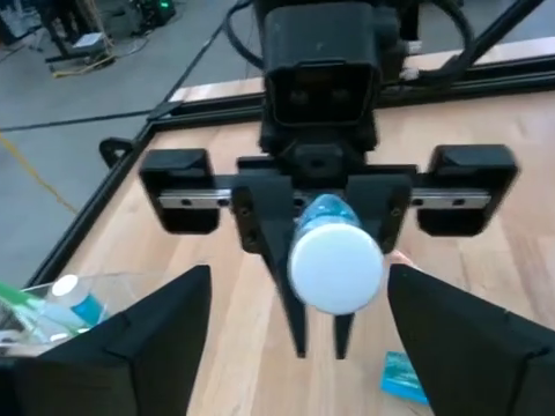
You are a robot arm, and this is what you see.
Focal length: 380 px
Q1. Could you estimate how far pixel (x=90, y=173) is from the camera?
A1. Pixel (x=90, y=173) sits about 230.8 cm away.

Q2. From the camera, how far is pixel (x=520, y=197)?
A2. Approximately 41.9 cm.

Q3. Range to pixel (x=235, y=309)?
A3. Roughly 38.8 cm.

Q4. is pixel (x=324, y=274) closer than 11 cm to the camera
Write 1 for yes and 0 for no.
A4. 1

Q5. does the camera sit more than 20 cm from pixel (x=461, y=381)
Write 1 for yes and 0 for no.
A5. 0

